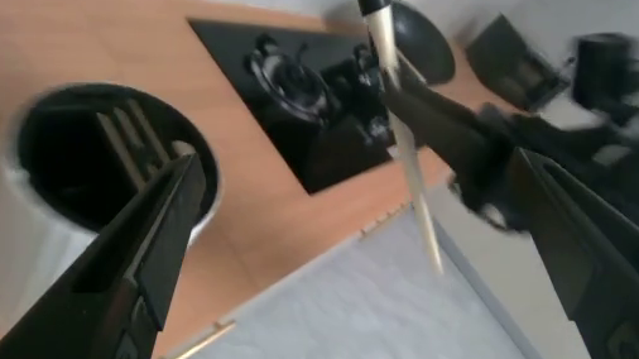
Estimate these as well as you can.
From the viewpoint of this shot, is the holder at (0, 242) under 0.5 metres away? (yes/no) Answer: Yes
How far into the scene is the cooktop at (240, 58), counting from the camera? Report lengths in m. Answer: The camera is 0.719 metres from the cooktop at (240, 58).
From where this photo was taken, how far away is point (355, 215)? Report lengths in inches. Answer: 26.4 inches from the camera.
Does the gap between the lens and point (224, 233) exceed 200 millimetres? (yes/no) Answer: Yes
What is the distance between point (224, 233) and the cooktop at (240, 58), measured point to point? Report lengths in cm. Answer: That's roughly 33.8 centimetres.
